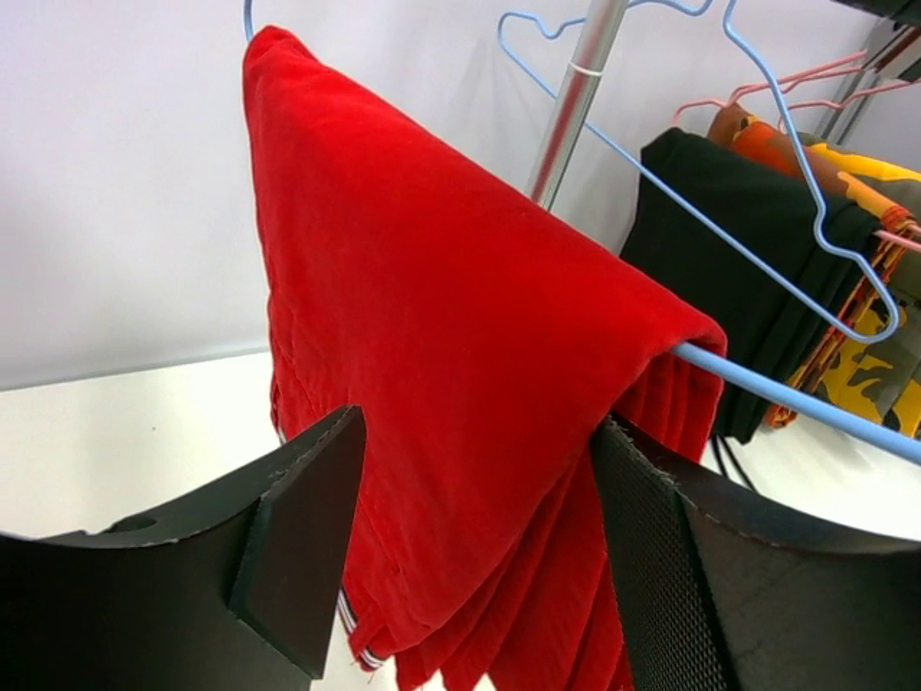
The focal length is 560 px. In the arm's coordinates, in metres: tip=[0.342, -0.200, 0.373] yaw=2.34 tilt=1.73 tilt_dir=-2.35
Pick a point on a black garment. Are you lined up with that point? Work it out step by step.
Black garment: pixel (766, 208)
Where the gripper would land if it went straight down: (466, 446)
Gap right in the image ~ 0.256 m
Gap up in the image ~ 0.334 m
Image right, in the arm's axes = (cos(yaw), sin(yaw)) = (cos(2.34), sin(2.34)) = (-0.696, 0.718)
Image up, in the arm's axes = (-sin(yaw), cos(yaw)) = (-0.718, -0.696)
Move = gap right * image right + gap up * image up = 0.256 * (-0.696, 0.718) + 0.334 * (-0.718, -0.696) = (-0.418, -0.049) m
Target = tip + move = (0.342, -0.200) + (-0.418, -0.049) = (-0.076, -0.249) m
Length of the move = sqrt((-0.418)**2 + (-0.049)**2) = 0.421 m
Lined up (within 0.02 m)? 0.421 >= 0.02, so no
